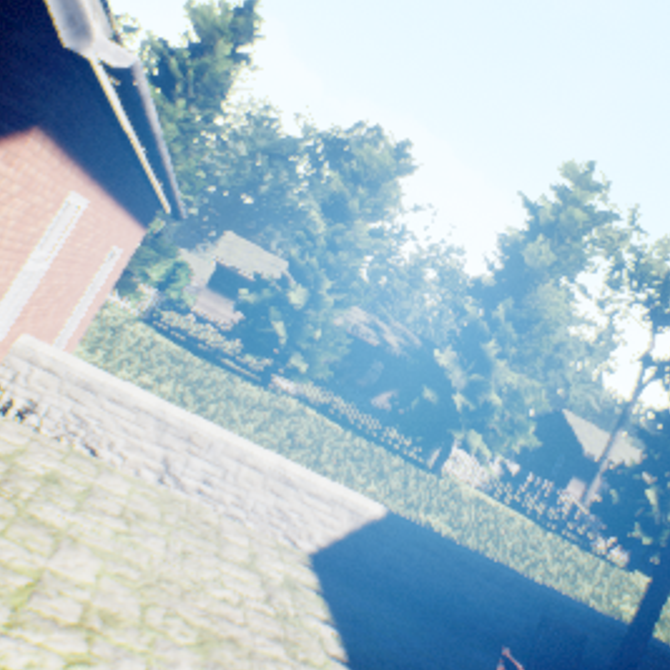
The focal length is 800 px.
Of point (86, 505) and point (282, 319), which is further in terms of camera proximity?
point (282, 319)

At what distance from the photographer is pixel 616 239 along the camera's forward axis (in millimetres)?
48055

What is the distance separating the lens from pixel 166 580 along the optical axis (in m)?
7.03

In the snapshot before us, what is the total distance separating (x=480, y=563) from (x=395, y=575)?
3.58 ft

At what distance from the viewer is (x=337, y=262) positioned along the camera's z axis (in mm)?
29374

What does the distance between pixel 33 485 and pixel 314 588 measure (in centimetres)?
296

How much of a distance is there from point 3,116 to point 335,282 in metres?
24.7

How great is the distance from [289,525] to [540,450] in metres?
56.0

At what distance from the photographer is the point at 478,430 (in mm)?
30868

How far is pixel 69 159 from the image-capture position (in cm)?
680

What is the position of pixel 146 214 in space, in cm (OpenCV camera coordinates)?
(-307, -210, 1399)

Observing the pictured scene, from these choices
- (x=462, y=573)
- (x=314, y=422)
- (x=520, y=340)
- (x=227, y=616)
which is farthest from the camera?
(x=520, y=340)

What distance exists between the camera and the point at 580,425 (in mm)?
60249

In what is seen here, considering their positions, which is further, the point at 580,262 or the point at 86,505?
the point at 580,262

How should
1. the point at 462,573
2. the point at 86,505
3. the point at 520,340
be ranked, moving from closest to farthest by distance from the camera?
the point at 86,505, the point at 462,573, the point at 520,340

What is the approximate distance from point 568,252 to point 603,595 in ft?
49.5

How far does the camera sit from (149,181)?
11.3m

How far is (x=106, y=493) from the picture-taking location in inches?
336

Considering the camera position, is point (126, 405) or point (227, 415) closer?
point (126, 405)

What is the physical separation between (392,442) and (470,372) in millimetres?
4702

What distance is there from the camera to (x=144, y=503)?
28.9 feet

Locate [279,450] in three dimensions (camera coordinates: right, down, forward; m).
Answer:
(-0.95, 2.16, 16.42)

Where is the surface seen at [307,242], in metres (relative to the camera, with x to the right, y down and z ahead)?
(-0.85, -3.50, 29.56)
